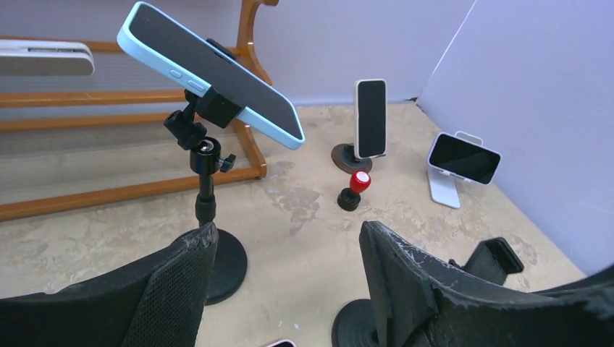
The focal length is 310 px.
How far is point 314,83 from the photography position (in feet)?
2.538

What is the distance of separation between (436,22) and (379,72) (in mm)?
192

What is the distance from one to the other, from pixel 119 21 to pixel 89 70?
12.1 cm

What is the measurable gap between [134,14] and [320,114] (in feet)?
1.941

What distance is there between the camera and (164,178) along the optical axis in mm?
508

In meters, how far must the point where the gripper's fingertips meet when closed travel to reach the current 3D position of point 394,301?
0.058

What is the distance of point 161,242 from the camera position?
1.427 ft

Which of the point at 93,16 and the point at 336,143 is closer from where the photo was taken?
the point at 93,16

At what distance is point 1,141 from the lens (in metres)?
0.467

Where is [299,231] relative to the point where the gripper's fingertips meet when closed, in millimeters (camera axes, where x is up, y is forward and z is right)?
(-66, 367, -13)

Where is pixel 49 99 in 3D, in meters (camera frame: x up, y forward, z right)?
(0.088, 0.350, -0.298)

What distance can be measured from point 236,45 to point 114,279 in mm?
563

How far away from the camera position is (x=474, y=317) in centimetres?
5.7

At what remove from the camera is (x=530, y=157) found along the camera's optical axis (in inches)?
29.71

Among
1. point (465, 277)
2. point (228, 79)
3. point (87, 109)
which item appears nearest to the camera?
point (465, 277)

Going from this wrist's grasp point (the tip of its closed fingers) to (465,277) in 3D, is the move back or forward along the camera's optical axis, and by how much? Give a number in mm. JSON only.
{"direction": "back", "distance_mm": 64}

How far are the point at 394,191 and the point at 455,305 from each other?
60.7 centimetres

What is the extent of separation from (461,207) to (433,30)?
484 millimetres

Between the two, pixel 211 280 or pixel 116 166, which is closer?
pixel 211 280

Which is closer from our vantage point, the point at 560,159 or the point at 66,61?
the point at 66,61

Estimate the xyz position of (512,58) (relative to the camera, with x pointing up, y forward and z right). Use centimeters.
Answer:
(29.0, 76.0, 49.7)

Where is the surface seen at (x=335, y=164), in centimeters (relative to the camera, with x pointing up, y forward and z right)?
(2.5, 65.9, 5.0)

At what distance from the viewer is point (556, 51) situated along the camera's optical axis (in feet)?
2.236

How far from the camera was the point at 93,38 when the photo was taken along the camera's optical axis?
46.2cm

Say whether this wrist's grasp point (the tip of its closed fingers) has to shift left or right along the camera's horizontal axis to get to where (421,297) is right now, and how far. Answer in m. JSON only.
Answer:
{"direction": "right", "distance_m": 0.037}

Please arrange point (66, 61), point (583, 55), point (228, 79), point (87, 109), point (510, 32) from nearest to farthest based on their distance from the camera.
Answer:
1. point (228, 79)
2. point (66, 61)
3. point (87, 109)
4. point (583, 55)
5. point (510, 32)

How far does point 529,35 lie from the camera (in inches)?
28.43
